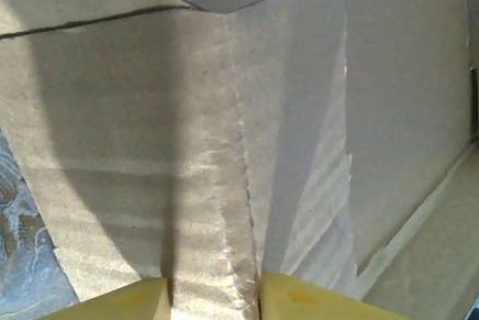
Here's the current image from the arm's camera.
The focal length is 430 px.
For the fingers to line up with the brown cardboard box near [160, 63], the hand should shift 0.8 cm to the left.
